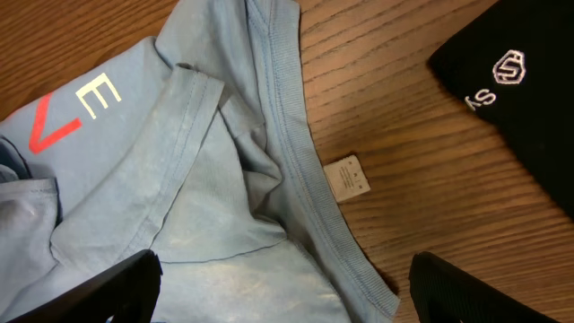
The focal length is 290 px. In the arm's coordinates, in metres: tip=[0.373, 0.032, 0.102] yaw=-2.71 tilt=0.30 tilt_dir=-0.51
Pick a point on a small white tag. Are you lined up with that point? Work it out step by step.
Small white tag: pixel (343, 171)
Spot straight below the gripper: (313, 181)
Error right in the picture: about 0.020 m
Error up in the picture: about 0.008 m
Picture right, in the arm's axes = (cos(yaw), sin(yaw)) = (cos(-2.71), sin(-2.71)) = (-0.908, -0.418)
Picture up, in the arm's axes = (-sin(yaw), cos(yaw)) = (0.418, -0.908)
Move = error right * picture right + error up * picture up = 0.020 * (-0.908, -0.418) + 0.008 * (0.418, -0.908) = (-0.015, -0.016) m
New position = tip + move = (0.373, 0.032) + (-0.015, -0.016) = (0.358, 0.016) m
Distance to move = sqrt((-0.015)^2 + (-0.016)^2) = 0.022 m
Lined up (within 0.02 m)? 0.022 >= 0.02, so no
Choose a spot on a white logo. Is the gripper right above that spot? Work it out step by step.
White logo: pixel (508, 71)
Spot straight below the gripper: (313, 181)
Error right in the picture: about 0.103 m
Error up in the picture: about 0.071 m
Picture right, in the arm's axes = (cos(yaw), sin(yaw)) = (cos(-2.71), sin(-2.71)) = (-0.908, -0.418)
Picture up, in the arm's axes = (-sin(yaw), cos(yaw)) = (0.418, -0.908)
Move = error right * picture right + error up * picture up = 0.103 * (-0.908, -0.418) + 0.071 * (0.418, -0.908) = (-0.064, -0.108) m
New position = tip + move = (0.373, 0.032) + (-0.064, -0.108) = (0.309, -0.076) m
Distance to move = sqrt((-0.064)^2 + (-0.108)^2) = 0.126 m
Lined up (within 0.02 m)? 0.126 >= 0.02, so no
